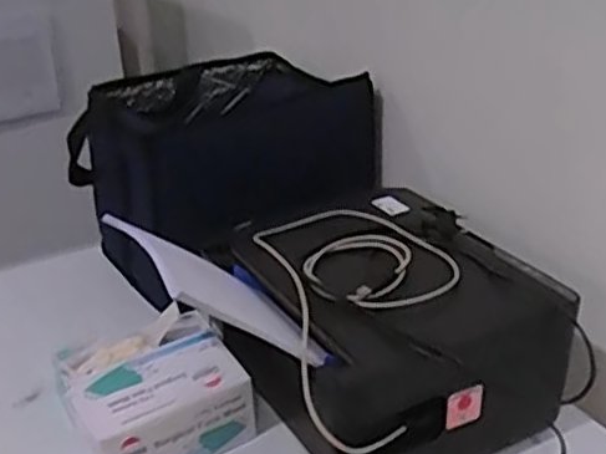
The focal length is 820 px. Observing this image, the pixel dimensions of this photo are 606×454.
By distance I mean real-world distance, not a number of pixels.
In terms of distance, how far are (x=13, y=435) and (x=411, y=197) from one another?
58.3 centimetres

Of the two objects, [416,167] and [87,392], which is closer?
[87,392]

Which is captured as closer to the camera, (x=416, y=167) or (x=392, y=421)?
(x=392, y=421)

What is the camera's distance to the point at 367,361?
2.585 ft

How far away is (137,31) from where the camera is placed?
6.344 feet

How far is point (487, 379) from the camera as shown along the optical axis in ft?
2.738

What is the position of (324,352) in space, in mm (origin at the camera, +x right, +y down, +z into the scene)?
(21, 124, 810)

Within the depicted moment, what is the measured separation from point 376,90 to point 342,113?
0.063 metres

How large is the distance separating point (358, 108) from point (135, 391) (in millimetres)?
560

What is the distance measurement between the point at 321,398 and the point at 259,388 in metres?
0.185

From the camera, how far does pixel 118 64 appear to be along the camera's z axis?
1602mm

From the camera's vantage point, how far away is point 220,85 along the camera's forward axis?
134.7 cm

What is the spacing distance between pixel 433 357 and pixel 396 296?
10.4 cm

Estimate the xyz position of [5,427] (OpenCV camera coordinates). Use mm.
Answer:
(-366, 246, 994)

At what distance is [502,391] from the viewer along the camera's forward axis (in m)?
0.846

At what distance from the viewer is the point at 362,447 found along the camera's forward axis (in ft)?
2.584

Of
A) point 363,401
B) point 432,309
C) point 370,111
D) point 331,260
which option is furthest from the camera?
point 370,111

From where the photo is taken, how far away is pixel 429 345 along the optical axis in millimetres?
806

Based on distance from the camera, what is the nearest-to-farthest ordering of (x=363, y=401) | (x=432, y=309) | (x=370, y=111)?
(x=363, y=401) < (x=432, y=309) < (x=370, y=111)

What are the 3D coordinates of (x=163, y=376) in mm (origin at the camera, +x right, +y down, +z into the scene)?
(-154, 165, 901)

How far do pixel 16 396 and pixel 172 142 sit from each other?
0.371m

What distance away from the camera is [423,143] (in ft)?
4.231
